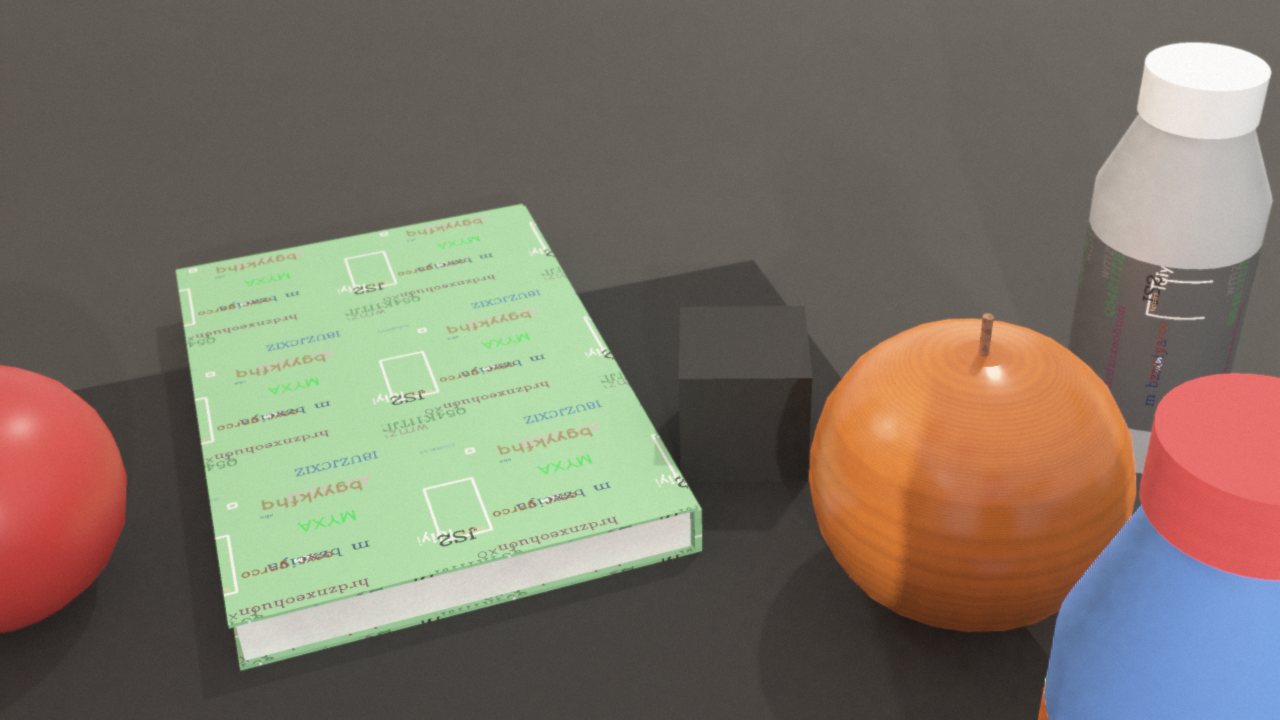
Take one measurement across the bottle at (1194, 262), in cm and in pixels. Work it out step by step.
Real span ≈ 4.4 cm
Edges: (1086, 237), (1254, 276)
Span in the image = √((1254 - 1086)² + (276 - 237)²) = 172 px
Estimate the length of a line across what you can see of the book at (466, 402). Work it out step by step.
Real span ≈ 12.2 cm
Edges: (206, 470), (616, 364)
Span in the image = √((616 - 206)² + (470 - 364)²) = 423 px
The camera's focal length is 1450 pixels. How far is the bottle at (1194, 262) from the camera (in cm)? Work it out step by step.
Depth = focal length × real span / span in the image = 1450 × 4.4 / 172 = 37.1 cm
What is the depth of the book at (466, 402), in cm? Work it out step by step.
Depth = focal length × real span / span in the image = 1450 × 12.2 / 423 = 41.8 cm
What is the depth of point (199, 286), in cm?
48.2
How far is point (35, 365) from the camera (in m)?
0.479
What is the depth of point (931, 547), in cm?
32.5
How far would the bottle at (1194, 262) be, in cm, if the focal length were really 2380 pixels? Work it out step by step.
Depth = focal length × real span / span in the image = 2380 × 4.4 / 172 = 60.9 cm
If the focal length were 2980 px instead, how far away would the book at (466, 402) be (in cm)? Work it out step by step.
Depth = focal length × real span / span in the image = 2980 × 12.2 / 423 = 85.9 cm
